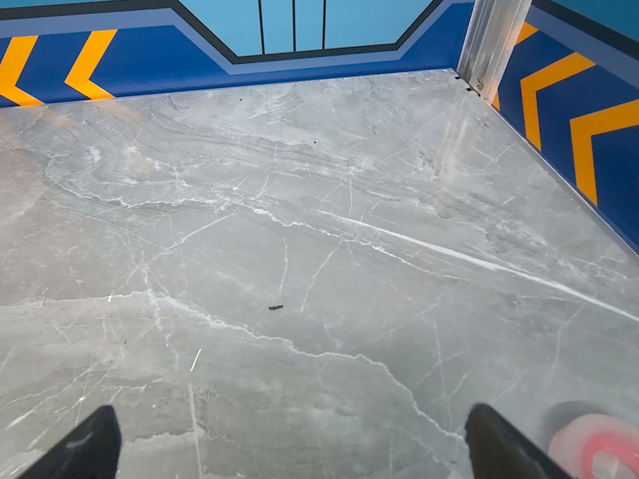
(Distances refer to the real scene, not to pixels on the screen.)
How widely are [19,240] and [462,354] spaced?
0.30 meters

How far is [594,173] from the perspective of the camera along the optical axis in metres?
0.33

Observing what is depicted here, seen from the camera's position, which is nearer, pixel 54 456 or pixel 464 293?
pixel 54 456

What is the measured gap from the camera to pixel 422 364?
0.19 metres

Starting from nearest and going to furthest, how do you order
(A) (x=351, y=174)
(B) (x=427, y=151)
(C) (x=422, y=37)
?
1. (A) (x=351, y=174)
2. (B) (x=427, y=151)
3. (C) (x=422, y=37)

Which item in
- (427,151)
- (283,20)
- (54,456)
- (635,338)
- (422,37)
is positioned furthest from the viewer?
(422,37)

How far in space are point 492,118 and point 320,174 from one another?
0.18 meters

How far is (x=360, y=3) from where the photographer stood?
38.9cm

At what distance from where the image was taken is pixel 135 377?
0.18m

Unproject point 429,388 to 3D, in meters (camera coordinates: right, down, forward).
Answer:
(0.054, 0.069, 0.182)

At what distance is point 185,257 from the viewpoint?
0.23 m

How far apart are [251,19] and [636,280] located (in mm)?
399

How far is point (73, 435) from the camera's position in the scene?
3.06 inches

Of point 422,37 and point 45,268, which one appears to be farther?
point 422,37

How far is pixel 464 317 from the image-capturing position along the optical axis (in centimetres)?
20.8

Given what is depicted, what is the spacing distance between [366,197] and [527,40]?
0.892ft

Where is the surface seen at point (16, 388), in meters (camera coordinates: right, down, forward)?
(-0.157, 0.072, 0.173)

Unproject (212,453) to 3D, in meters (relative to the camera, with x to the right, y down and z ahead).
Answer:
(-0.049, 0.091, 0.160)

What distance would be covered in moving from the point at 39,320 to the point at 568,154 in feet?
1.49

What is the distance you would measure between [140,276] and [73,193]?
4.40 inches

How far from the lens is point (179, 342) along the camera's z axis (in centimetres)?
19.2

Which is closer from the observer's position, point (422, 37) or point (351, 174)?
point (351, 174)

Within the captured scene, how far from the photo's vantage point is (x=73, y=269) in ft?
0.73
